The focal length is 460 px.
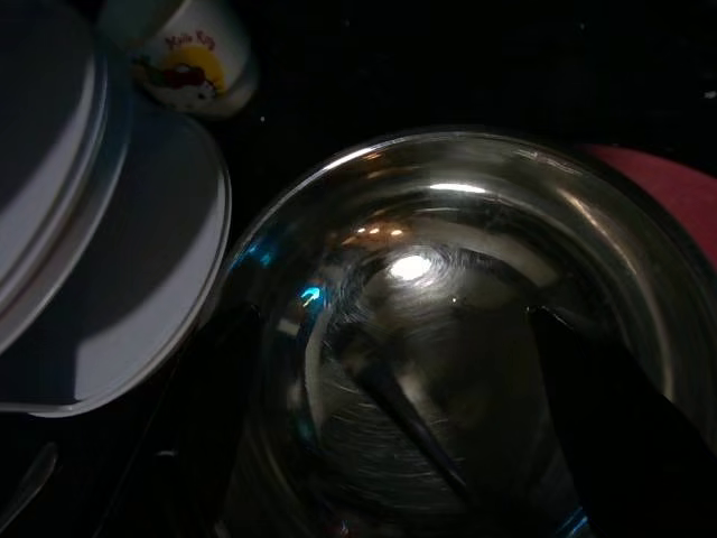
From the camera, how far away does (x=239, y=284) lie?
0.586ft

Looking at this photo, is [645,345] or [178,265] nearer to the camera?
[645,345]

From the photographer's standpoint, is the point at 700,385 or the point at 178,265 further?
the point at 178,265

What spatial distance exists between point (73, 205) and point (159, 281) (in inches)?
4.06

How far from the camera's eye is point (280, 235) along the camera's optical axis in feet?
0.59

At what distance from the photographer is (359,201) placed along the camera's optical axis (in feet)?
0.60

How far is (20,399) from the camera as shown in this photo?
0.883ft

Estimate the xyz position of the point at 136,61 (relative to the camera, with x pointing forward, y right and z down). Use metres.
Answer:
(0.291, -0.144, -0.129)

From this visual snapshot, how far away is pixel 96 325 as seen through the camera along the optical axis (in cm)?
28.9

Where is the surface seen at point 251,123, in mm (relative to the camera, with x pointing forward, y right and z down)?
(340, -81, -103)

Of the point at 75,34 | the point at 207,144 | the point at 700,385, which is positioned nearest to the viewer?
the point at 700,385

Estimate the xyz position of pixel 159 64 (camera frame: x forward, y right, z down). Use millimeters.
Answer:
(296, -131, -129)

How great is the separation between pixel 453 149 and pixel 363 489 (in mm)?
127

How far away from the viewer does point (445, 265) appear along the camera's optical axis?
0.18 m

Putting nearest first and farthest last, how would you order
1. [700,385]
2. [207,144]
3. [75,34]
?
[700,385], [75,34], [207,144]

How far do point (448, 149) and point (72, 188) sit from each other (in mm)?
154

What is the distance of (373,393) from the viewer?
6.61 inches

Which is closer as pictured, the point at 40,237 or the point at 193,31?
the point at 40,237

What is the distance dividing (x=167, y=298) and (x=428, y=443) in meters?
0.19

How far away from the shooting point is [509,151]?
16.2cm

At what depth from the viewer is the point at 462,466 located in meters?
0.16

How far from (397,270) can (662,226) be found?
0.295 ft

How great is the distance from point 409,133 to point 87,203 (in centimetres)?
14.0
